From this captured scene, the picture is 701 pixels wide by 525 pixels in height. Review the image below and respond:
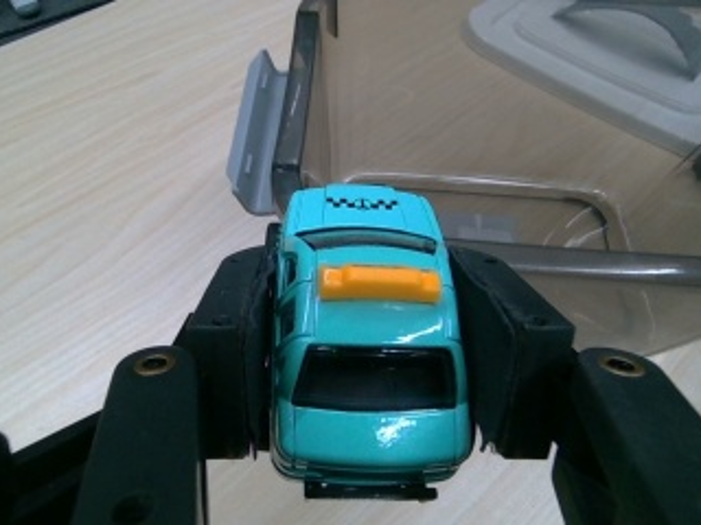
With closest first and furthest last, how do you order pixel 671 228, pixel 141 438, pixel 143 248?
pixel 141 438
pixel 143 248
pixel 671 228

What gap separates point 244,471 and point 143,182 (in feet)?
0.674

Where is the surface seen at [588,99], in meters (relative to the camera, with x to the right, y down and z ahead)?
(0.190, -0.131, 0.393)

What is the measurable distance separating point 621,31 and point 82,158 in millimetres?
466

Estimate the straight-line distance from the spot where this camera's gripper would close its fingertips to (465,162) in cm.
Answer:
26.7

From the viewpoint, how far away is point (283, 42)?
41.4 centimetres

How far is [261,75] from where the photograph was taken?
0.742 feet

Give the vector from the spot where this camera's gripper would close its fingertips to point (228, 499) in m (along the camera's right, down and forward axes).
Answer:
(-0.063, 0.111, 0.116)

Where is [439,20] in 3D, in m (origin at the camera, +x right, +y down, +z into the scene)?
(0.081, -0.224, 0.442)

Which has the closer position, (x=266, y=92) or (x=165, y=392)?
(x=165, y=392)

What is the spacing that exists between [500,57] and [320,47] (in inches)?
9.77

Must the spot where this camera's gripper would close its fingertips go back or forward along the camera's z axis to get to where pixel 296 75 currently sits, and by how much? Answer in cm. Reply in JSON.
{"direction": "forward", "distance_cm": 8.9}

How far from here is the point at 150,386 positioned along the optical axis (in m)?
0.063

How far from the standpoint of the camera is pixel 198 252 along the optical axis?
0.975 feet

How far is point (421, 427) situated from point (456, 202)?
10.67 inches

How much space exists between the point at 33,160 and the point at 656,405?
0.387 m

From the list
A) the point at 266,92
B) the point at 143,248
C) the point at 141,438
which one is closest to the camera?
the point at 141,438

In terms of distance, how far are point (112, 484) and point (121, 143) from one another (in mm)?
346

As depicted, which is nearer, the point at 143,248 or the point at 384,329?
the point at 384,329

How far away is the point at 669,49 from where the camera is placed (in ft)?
1.387

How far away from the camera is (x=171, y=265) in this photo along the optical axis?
29.1cm

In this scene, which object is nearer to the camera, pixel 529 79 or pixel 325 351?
pixel 325 351

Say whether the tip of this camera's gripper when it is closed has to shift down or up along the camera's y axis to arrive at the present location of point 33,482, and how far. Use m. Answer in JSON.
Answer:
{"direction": "down", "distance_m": 0.023}

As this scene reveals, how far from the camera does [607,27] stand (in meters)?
0.440

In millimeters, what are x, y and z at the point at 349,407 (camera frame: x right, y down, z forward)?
(0, 24, 77)

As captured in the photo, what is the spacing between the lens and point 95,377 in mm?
252

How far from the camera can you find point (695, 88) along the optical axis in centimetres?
39.7
